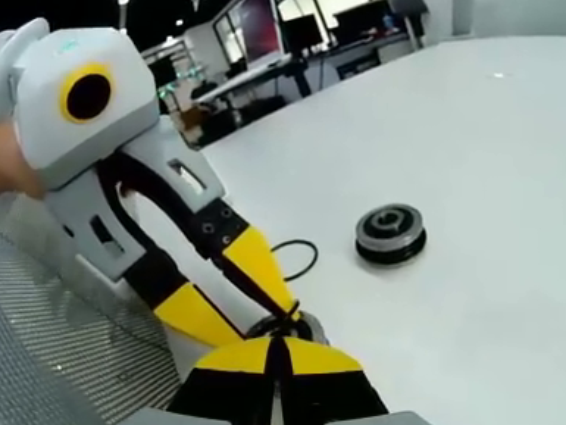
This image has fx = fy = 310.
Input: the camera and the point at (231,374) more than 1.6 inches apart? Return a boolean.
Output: true
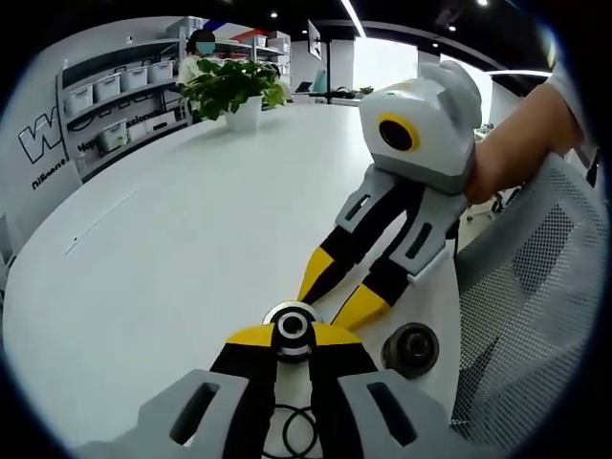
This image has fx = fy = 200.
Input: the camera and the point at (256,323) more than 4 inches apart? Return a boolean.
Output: true
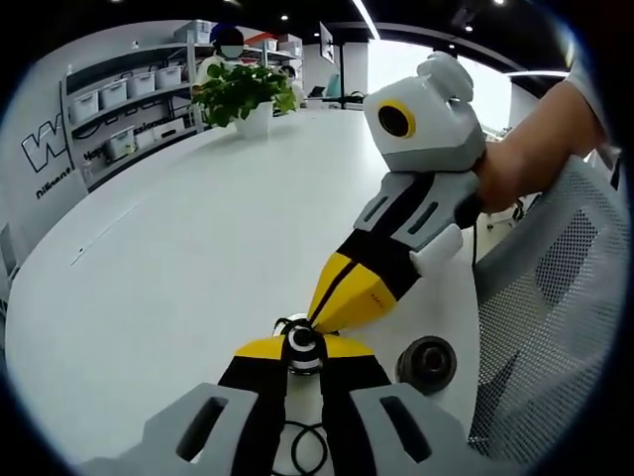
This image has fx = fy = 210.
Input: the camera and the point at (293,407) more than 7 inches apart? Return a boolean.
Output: false
